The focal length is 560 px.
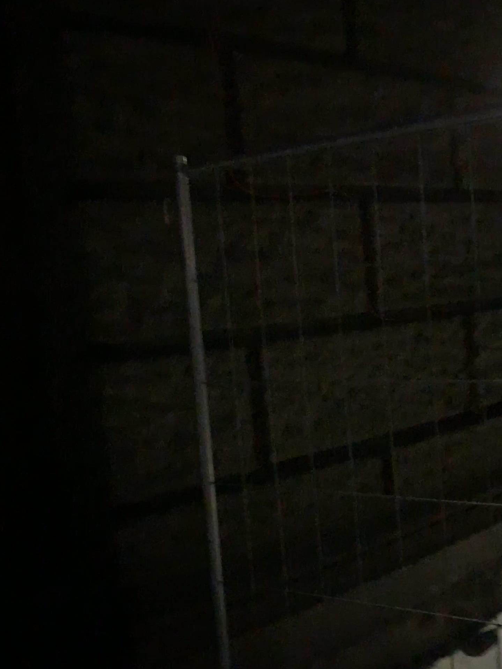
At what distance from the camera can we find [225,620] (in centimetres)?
195

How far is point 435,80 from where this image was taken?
2.48m

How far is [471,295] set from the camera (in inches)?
104

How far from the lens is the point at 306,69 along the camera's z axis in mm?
2100

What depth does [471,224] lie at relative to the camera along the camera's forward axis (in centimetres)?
261

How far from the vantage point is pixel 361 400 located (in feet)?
7.40

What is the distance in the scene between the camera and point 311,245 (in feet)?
6.90

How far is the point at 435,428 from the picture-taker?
2528 millimetres

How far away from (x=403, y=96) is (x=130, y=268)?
1443mm

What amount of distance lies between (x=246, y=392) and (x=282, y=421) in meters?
0.19

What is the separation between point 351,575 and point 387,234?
1.38 metres

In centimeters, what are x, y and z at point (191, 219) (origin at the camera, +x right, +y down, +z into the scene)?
(-20, -39, 188)

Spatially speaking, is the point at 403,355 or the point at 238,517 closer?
the point at 238,517

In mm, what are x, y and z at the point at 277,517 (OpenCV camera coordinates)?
(99, 676, 2070)

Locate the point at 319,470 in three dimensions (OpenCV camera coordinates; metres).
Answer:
(0.27, 0.53, 2.17)

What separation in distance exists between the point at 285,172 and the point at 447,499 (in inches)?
64.2

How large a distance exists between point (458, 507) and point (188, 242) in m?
1.84

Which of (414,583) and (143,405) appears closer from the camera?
(143,405)

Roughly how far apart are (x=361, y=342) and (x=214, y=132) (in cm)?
98

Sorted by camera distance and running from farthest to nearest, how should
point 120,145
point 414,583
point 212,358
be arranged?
point 414,583
point 212,358
point 120,145

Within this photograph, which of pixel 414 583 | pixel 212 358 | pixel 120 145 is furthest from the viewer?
pixel 414 583

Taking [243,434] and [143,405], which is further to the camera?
[243,434]

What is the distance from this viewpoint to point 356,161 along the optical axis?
7.30ft
